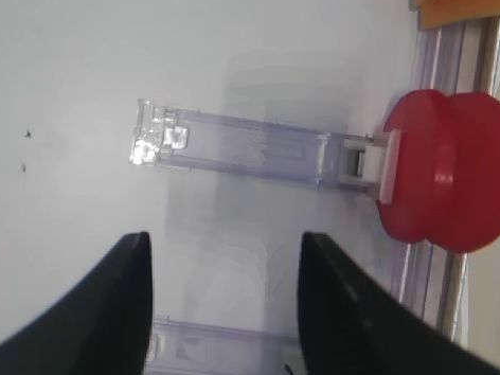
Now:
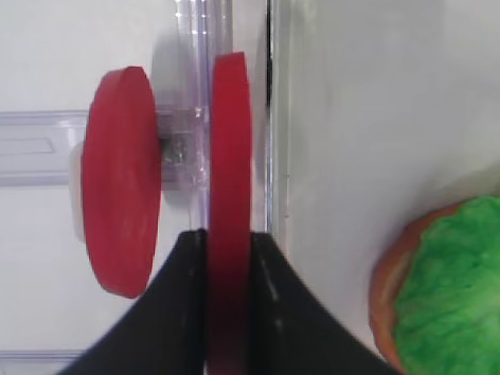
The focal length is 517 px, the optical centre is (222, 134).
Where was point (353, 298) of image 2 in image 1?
[498, 310]
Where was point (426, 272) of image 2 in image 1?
out of view
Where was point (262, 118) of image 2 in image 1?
hidden
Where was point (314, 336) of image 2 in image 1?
on the gripper
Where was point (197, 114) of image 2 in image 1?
hidden
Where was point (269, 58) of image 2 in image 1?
hidden
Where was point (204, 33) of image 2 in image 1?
hidden
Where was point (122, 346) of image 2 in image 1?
on the gripper
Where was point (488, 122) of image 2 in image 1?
out of view
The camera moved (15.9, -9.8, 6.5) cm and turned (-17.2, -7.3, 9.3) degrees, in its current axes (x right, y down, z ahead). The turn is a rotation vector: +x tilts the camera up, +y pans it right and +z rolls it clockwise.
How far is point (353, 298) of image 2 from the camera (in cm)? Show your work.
Same point in image 1: (498, 310)
Lens distortion: small
Without the rotation = (498, 310) rotated by (17.2, 7.3, -9.3) degrees = (588, 103)
Shift in x = 588 − 353 = 235 px
Pixels from centre = 588 − 222 = 366 px
Depth = (focal length × move right − pixels from centre × move ahead) ÷ shift = (517 × 15.9 − 366 × 6.5) ÷ 235 = (8220.3 − 2379) ÷ 235 = 5841.3 ÷ 235 = 24.9 cm
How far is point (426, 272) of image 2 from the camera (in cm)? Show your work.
Same point in image 1: out of view, so can't triangulate
Depth by eye ≈ 22.1 cm
